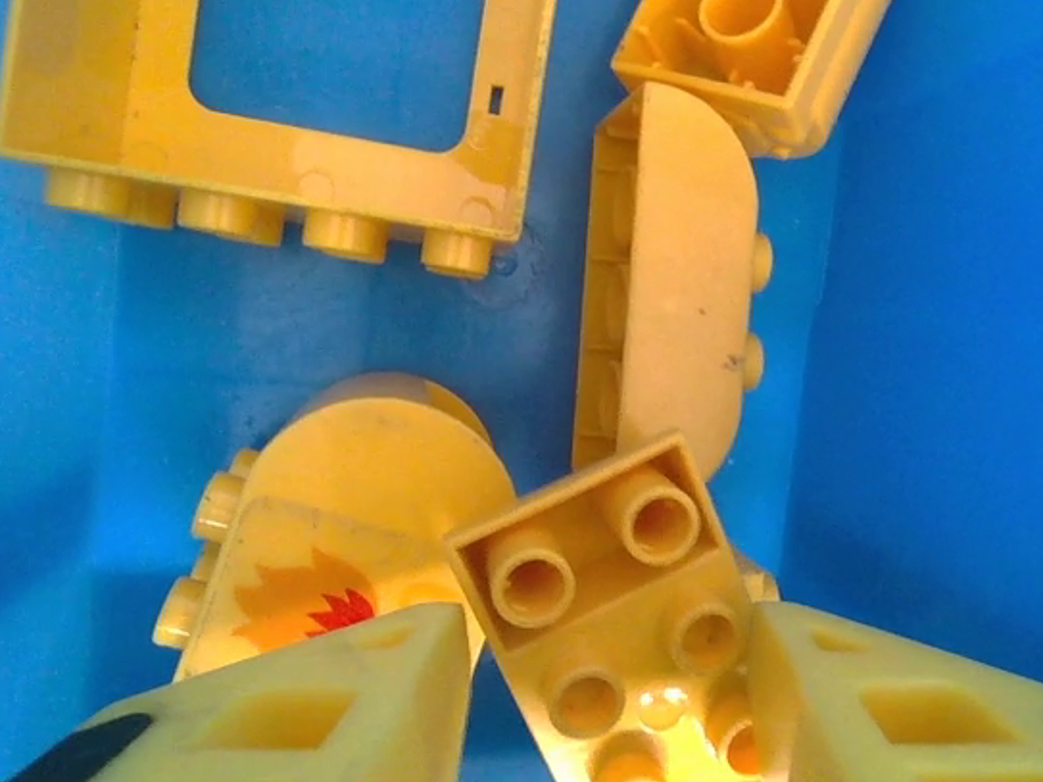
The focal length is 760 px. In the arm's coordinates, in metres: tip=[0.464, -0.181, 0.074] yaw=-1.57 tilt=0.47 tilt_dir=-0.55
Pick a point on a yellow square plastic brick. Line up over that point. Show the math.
Yellow square plastic brick: at (761, 12)
Going straight down, the gripper lands at: (607, 644)
Gap right in the image: about 0.031 m
Gap up in the image: about 0.089 m
Image right, in the arm's axes = (cos(yaw), sin(yaw)) = (cos(-1.57), sin(-1.57)) = (0.001, -1.000)
Image up, in the arm's axes = (-sin(yaw), cos(yaw)) = (1.000, 0.001)
Move = gap right * image right + gap up * image up = 0.031 * (0.001, -1.000) + 0.089 * (1.000, 0.001) = (0.089, -0.031) m
New position = tip + move = (0.464, -0.181) + (0.089, -0.031) = (0.553, -0.212) m
Length of the move = sqrt(0.089^2 + (-0.031)^2) = 0.094 m
Already lined up (within 0.02 m)? 0.094 >= 0.02, so no
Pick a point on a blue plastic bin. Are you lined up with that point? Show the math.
Blue plastic bin: at (982, 492)
Going straight down, the gripper lands at: (607, 644)
Gap right in the image: about 0.053 m
Gap up in the image: about 0.016 m
Image right, in the arm's axes = (cos(yaw), sin(yaw)) = (cos(-1.57), sin(-1.57)) = (0.001, -1.000)
Image up, in the arm's axes = (-sin(yaw), cos(yaw)) = (1.000, 0.001)
Move = gap right * image right + gap up * image up = 0.053 * (0.001, -1.000) + 0.016 * (1.000, 0.001) = (0.016, -0.053) m
New position = tip + move = (0.464, -0.181) + (0.016, -0.053) = (0.480, -0.234) m
Length of the move = sqrt(0.016^2 + (-0.053)^2) = 0.055 m
Lined up (within 0.02 m)? 0.055 >= 0.02, so no
